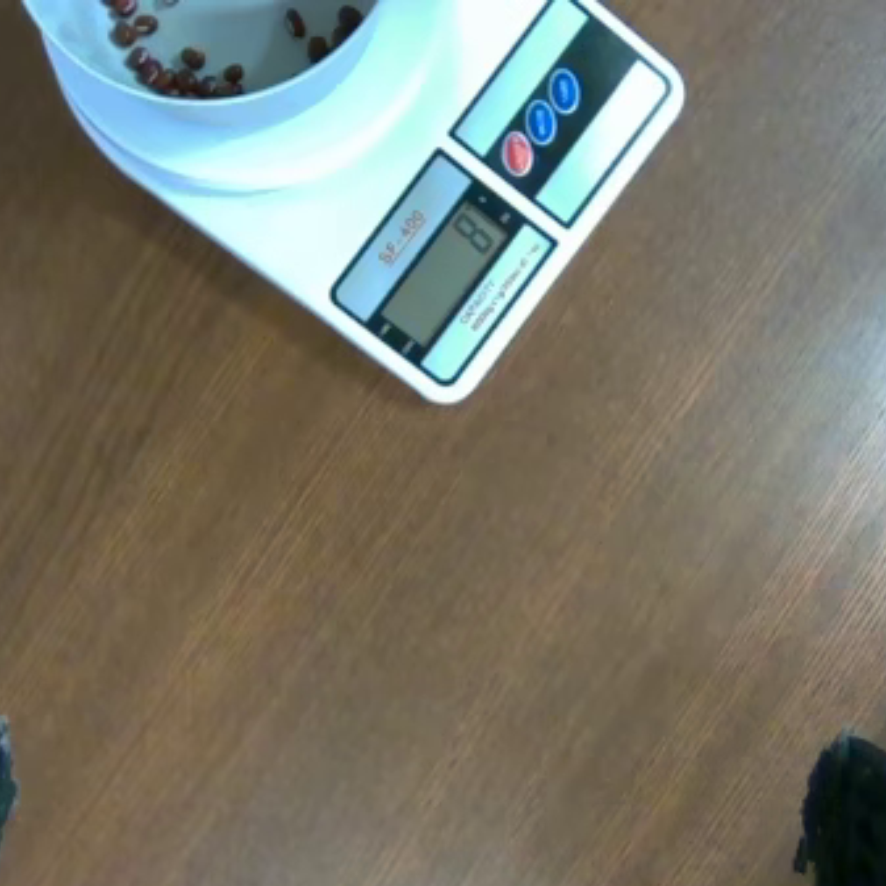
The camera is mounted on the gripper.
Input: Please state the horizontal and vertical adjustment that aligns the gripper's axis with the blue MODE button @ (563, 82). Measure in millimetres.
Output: 52 mm to the right / 64 mm up
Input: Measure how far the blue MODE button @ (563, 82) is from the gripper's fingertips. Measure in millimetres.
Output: 283 mm
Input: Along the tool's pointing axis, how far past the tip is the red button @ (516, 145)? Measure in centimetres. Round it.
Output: 26 cm
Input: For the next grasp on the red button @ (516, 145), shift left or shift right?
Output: Right
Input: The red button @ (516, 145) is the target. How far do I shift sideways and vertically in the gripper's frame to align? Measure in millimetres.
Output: 34 mm to the right / 43 mm up
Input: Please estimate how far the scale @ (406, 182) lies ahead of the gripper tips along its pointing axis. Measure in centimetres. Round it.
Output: 25 cm
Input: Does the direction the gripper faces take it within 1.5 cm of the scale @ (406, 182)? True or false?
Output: False
